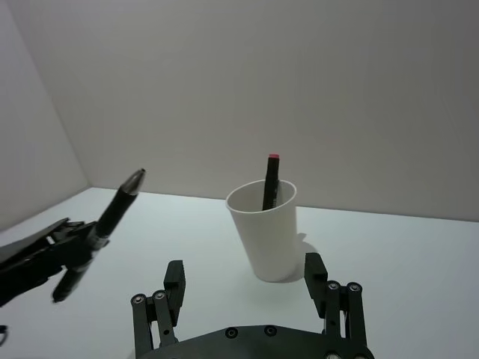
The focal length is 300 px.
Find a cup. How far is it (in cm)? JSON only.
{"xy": [266, 232], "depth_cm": 33.6}
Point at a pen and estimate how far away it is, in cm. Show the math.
Pixel: (97, 238)
Endpoints: (91, 230), (107, 240)
Size in the image = sqrt((107 - 91)^2 + (240 - 230)^2) = 19 px
Physical size: about 1.2 cm
Depth = focal length * physical size / size in the image = 300 * 1.2 / 19 = 18.9 cm
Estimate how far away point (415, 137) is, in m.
0.39
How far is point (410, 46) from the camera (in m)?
0.35
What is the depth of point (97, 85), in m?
0.68
